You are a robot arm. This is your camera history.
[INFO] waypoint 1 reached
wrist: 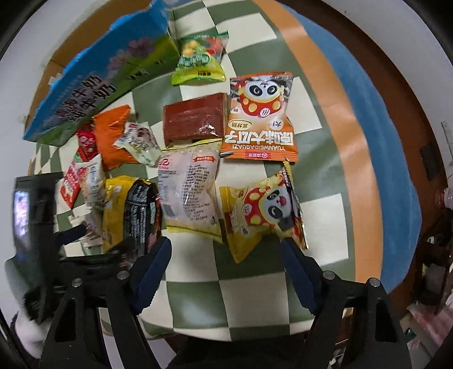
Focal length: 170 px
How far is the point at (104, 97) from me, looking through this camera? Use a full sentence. The range from the camera to the point at (104, 97) is 224 mm.
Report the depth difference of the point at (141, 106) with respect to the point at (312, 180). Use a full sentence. Depth-wise, the point at (141, 106) exceeds the point at (312, 180) by 68 mm.
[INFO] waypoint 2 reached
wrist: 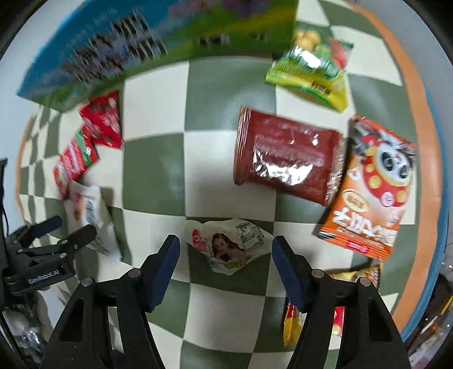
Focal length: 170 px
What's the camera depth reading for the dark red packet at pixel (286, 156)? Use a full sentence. Measured from the camera, the dark red packet at pixel (286, 156) is 128 mm away.
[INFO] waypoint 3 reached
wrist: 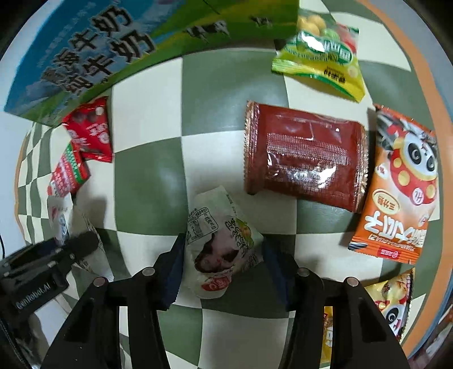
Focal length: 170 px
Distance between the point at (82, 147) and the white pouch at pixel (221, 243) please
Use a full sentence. The vector from the point at (82, 147) to the white pouch at pixel (221, 243) has a length of 176 mm.
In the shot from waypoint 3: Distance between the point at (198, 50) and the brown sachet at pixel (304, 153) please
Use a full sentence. The actual distance between the point at (198, 50) and the brown sachet at pixel (304, 153) is close to 124 mm.
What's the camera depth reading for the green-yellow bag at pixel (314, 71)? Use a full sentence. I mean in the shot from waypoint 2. Seen from the camera, the green-yellow bag at pixel (314, 71) lies at a depth of 110 mm.
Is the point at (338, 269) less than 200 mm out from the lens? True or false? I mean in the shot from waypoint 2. True
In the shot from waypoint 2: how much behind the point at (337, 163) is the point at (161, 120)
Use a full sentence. The depth offset of the point at (161, 120) relative to the point at (337, 163) is 23 mm.
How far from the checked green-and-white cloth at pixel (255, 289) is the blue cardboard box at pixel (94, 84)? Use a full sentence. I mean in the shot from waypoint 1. The distance of the blue cardboard box at pixel (94, 84) from the checked green-and-white cloth at pixel (255, 289) is about 363 mm.
